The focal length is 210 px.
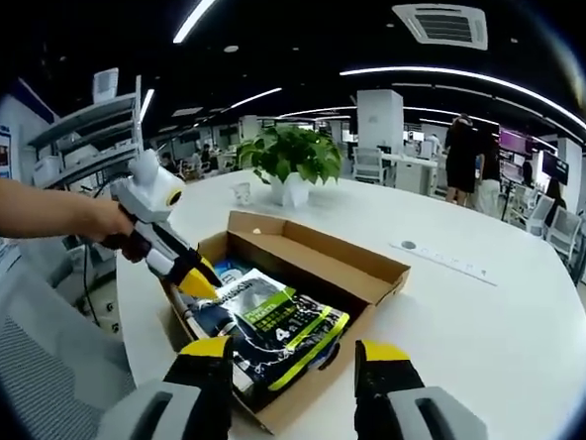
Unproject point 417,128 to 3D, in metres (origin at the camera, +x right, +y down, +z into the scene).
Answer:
(3.916, -3.042, 5.384)

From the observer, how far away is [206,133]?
19.634 ft

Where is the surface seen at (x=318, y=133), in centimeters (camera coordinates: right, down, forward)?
(8.8, -30.8, 69.3)

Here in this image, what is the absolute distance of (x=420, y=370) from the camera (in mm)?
173

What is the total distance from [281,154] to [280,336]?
568mm

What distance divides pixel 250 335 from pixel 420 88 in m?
6.181

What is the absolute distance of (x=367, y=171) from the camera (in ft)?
10.284

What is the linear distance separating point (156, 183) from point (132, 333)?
25.9cm

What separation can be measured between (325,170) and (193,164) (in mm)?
5775

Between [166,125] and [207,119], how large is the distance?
1343 mm

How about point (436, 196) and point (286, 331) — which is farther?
point (436, 196)

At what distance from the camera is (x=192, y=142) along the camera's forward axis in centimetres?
580.7

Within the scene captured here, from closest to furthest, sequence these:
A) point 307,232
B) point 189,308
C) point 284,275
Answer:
point 189,308
point 284,275
point 307,232

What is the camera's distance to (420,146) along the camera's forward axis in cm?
446.6

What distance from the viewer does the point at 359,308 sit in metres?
0.198

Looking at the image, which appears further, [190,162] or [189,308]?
[190,162]

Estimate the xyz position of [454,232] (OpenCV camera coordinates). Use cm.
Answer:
(51.1, 2.4, 51.7)

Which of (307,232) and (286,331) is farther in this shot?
(307,232)

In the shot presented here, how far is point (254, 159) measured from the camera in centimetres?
69.3

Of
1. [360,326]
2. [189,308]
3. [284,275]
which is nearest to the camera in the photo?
[360,326]

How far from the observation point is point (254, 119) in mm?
6321

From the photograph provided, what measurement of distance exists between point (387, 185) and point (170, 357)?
137.85 inches

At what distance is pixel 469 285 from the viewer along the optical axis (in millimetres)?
295
